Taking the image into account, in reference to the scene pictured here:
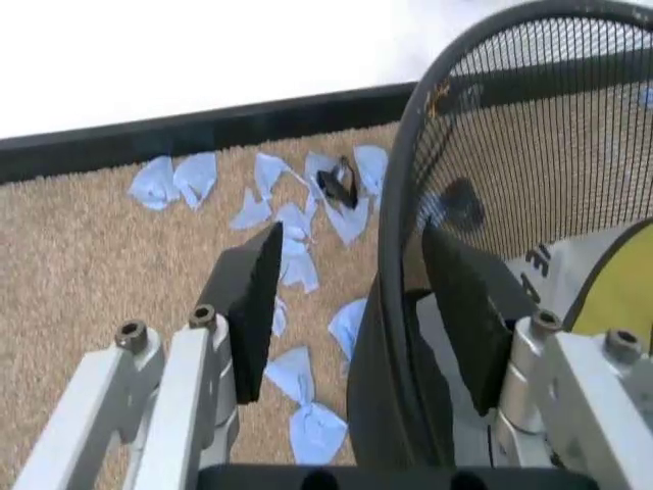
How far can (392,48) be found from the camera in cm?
40.2

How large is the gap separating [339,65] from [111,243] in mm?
315

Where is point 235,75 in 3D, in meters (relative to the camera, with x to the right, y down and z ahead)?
(-0.105, -0.150, 0.383)

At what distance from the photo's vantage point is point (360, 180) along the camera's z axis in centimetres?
44.0

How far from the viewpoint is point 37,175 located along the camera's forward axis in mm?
402

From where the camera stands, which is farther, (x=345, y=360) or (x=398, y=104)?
(x=398, y=104)

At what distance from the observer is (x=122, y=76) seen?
35.3 centimetres

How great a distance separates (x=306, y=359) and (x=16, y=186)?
1.277 feet

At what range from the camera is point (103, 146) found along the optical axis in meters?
0.398

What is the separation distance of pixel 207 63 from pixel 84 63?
120 millimetres

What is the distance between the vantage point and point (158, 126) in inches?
15.68

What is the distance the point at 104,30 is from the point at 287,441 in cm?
35.1

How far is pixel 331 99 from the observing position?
430 millimetres

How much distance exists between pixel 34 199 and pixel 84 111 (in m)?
0.109

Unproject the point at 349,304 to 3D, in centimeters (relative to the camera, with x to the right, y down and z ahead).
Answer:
(2.8, 5.0, 38.7)

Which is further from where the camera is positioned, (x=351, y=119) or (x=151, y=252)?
(x=351, y=119)

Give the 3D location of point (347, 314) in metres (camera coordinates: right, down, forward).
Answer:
(0.026, 0.059, 0.384)

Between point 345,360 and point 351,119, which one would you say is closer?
point 345,360

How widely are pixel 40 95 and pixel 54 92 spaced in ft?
0.048

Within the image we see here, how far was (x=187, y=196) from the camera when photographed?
41.5 cm

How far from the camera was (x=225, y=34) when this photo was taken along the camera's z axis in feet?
1.131
